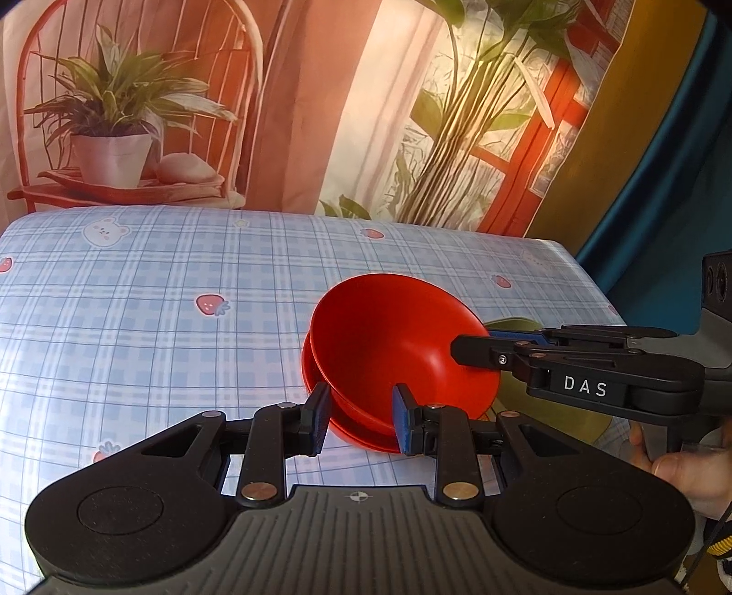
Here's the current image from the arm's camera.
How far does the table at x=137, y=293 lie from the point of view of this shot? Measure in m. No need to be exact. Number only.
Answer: 0.24
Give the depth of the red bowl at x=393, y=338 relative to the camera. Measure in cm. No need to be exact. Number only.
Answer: 24
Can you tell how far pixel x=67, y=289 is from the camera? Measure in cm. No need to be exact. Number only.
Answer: 21
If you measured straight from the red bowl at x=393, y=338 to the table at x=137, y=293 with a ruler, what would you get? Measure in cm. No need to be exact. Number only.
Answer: 20
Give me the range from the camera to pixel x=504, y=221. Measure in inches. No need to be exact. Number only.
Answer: 21
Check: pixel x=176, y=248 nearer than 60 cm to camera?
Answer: Yes.
